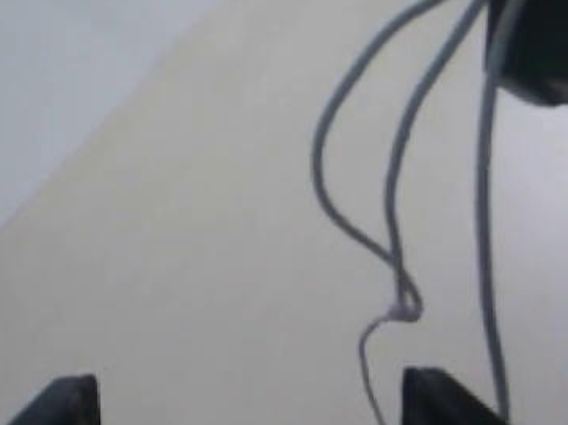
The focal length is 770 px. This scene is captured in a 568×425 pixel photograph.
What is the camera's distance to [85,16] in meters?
0.855

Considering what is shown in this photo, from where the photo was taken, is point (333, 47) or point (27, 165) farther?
point (333, 47)

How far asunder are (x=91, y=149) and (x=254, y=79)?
7.99 inches

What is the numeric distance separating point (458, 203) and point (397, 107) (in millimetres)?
159

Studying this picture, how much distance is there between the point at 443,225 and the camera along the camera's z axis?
25.53 inches

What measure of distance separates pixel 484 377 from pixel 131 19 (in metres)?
0.610

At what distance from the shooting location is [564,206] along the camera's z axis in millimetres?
632

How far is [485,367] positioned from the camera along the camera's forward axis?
540 millimetres

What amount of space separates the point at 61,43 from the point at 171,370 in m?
0.414

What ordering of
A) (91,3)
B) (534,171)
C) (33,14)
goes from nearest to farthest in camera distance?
(534,171)
(33,14)
(91,3)

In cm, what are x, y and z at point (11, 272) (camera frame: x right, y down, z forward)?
(-26.4, 5.8, 73.5)

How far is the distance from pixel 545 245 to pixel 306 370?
0.208 meters

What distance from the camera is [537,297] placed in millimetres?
573

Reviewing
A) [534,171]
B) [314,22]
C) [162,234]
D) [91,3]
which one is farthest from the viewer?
[314,22]

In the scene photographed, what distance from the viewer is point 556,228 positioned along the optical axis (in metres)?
0.618

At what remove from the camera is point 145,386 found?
0.594 meters

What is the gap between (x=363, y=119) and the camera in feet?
2.563

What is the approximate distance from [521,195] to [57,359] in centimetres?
40.9

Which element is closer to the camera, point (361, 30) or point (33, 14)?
point (33, 14)

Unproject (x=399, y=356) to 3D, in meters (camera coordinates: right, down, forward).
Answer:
(0.083, 0.104, 0.562)

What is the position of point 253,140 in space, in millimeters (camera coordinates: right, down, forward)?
(-32, -75, 800)

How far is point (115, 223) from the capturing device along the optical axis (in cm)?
75.2

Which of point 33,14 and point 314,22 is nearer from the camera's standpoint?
point 33,14
